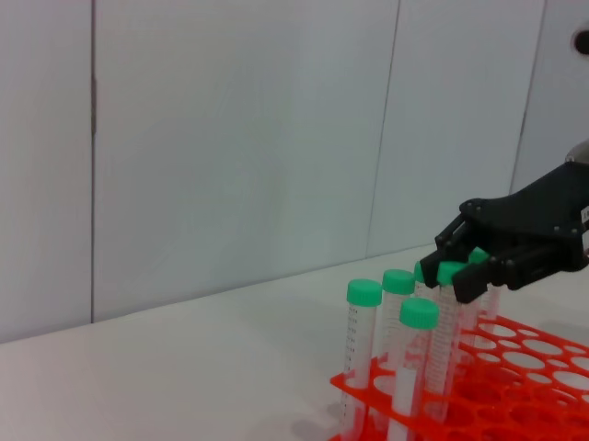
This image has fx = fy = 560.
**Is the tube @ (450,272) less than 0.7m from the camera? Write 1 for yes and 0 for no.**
1

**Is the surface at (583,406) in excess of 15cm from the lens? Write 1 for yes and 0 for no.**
1

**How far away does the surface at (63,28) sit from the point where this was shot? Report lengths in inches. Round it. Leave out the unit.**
17

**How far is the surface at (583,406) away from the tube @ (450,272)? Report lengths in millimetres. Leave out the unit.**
116

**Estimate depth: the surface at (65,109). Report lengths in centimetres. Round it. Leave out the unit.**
46

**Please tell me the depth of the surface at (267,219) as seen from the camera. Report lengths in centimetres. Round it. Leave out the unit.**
64

